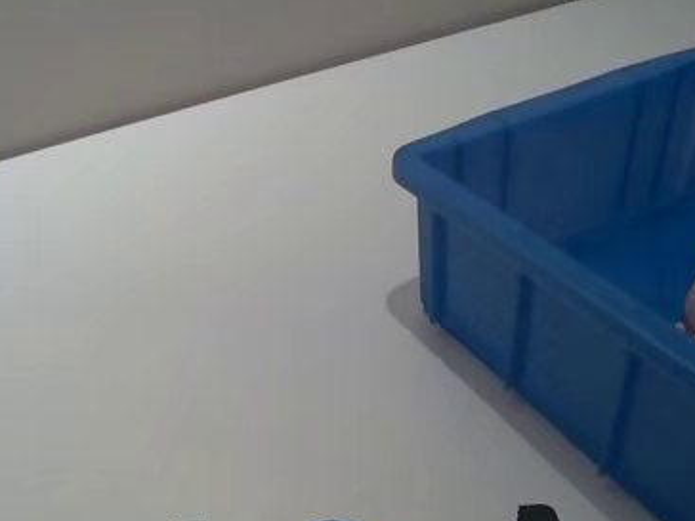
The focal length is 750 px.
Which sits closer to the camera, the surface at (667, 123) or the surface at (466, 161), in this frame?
the surface at (466, 161)
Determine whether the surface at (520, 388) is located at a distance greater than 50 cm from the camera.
no
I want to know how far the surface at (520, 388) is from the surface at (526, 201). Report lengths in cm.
about 9.2 cm
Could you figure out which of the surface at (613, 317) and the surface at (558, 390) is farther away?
the surface at (558, 390)
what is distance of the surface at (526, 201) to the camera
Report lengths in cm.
about 32.5 cm
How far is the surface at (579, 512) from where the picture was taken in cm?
about 22.9 cm
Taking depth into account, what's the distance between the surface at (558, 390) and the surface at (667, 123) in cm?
about 16.8 cm
